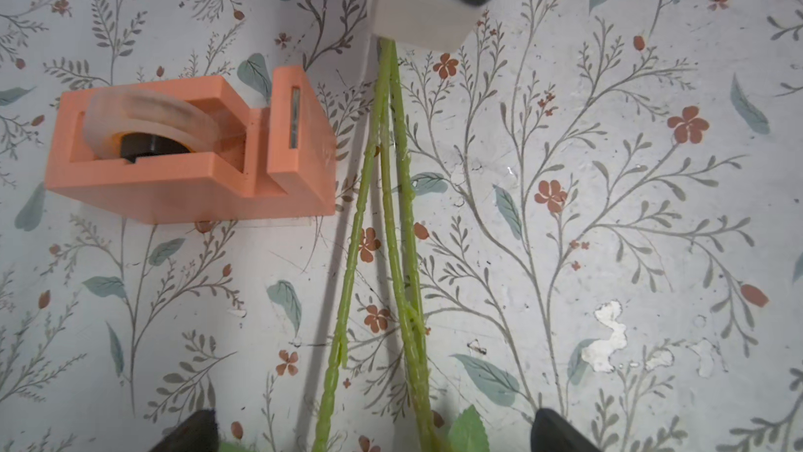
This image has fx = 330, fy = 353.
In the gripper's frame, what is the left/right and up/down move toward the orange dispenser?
6.6 cm to the left and 5.0 cm up.
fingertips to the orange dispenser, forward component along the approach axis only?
Looks like 5.8 cm.
